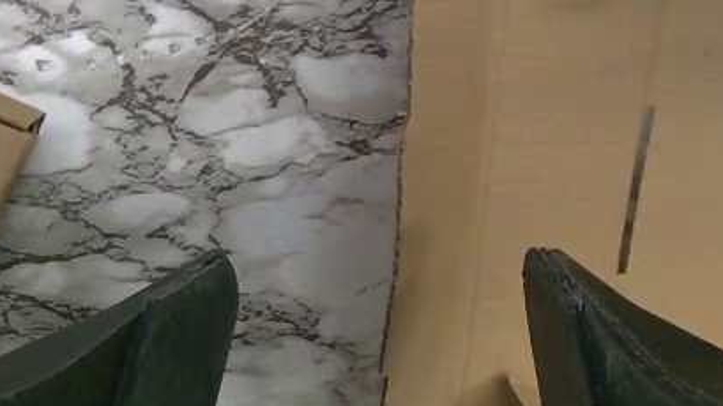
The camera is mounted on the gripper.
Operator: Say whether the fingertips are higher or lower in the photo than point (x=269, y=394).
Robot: Higher.
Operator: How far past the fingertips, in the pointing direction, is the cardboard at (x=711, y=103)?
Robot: 94 millimetres.
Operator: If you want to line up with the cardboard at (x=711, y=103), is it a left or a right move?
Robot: Right.
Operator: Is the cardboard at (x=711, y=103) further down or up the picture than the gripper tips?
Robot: Up.
